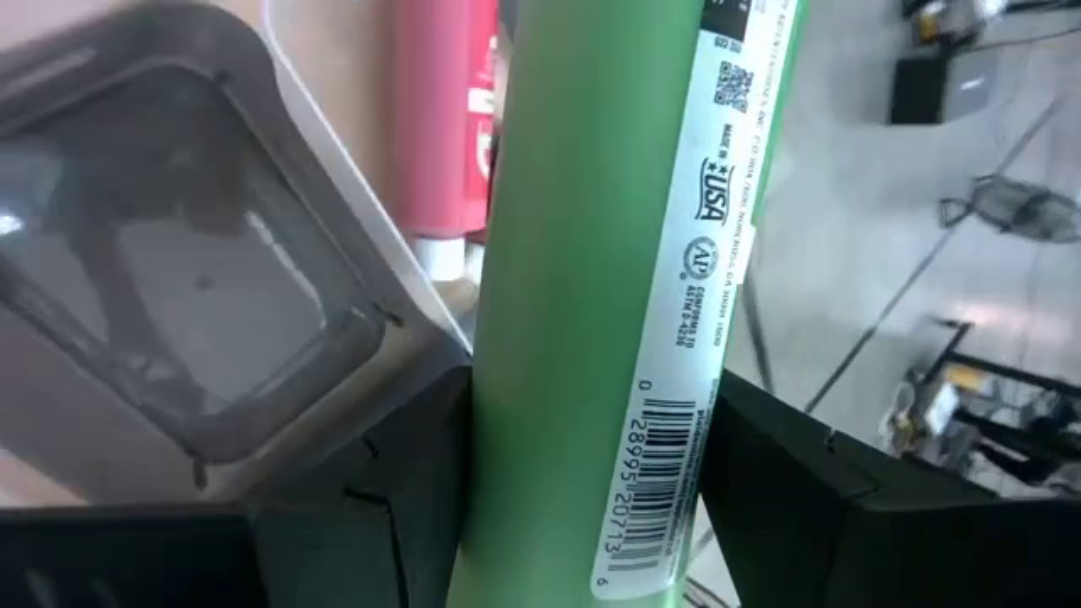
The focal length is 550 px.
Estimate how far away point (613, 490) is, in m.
0.082
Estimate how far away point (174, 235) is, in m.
0.251
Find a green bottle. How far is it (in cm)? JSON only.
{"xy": [647, 83], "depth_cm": 7.4}
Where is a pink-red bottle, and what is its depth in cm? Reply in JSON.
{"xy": [445, 78], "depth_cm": 25.8}
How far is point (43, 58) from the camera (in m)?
0.211
